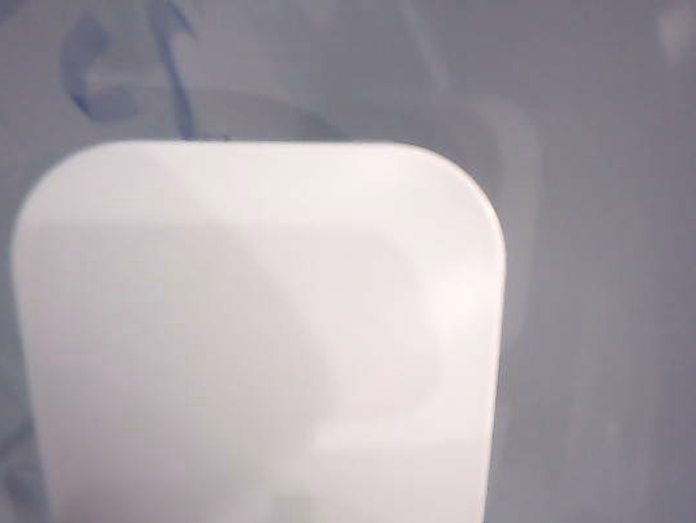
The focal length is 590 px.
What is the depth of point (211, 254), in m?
0.08
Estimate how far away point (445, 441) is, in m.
0.09
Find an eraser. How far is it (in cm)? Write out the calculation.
Location: (260, 378)
Opposite edges: (28, 383), (495, 383)
Size in pixels = 495 - 28 = 467 px
True size ≈ 6.6 cm
Distance from the camera = focal length * true size / size in pixels = 590 * 6.6 / 467 = 8.3 cm
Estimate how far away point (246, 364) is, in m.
0.08
